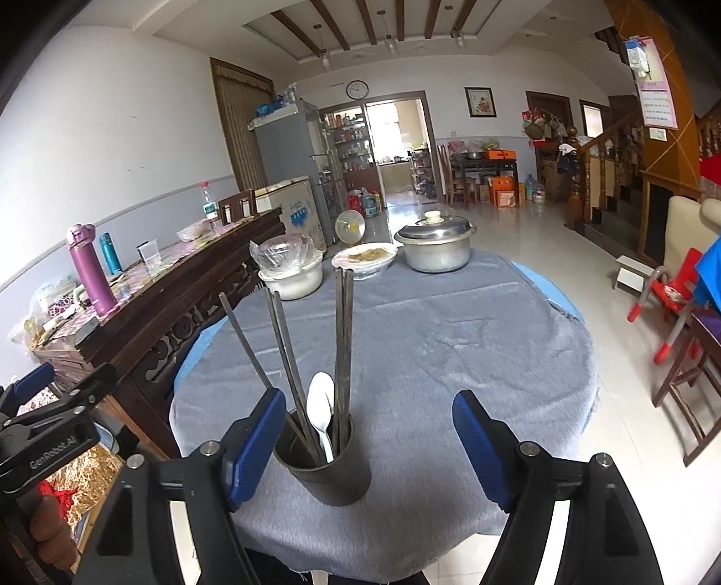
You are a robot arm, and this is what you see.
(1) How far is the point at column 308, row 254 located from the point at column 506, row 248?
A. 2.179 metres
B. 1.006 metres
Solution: A
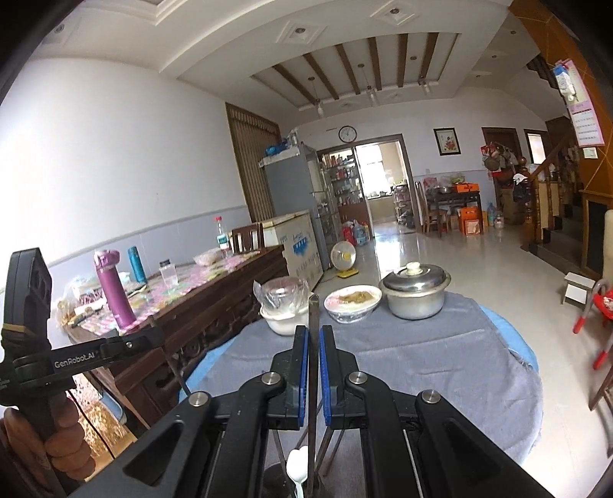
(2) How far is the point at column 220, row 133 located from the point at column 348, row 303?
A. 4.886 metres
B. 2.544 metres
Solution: B
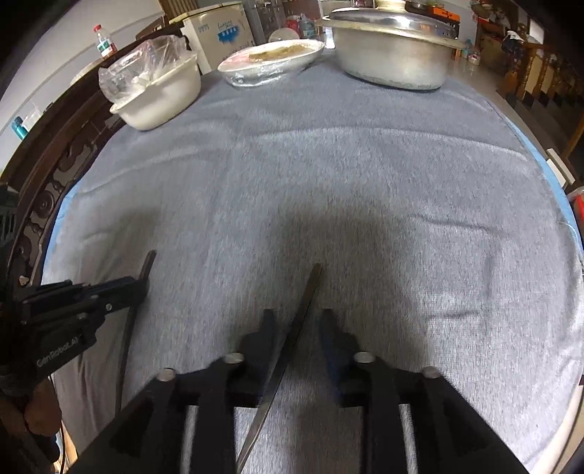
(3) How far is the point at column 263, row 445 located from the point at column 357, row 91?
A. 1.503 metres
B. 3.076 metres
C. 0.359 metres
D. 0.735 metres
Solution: C
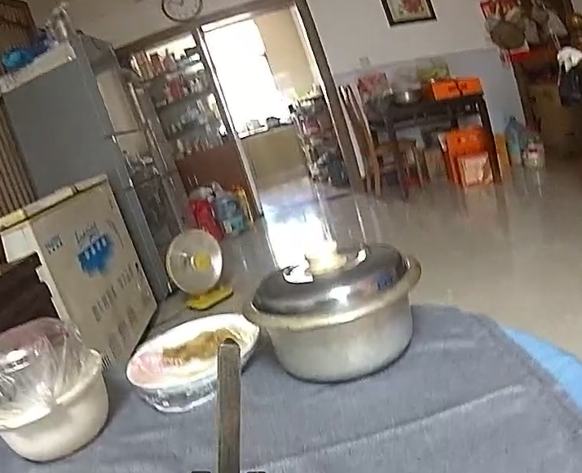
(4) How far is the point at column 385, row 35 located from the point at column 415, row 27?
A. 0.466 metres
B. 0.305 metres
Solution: B
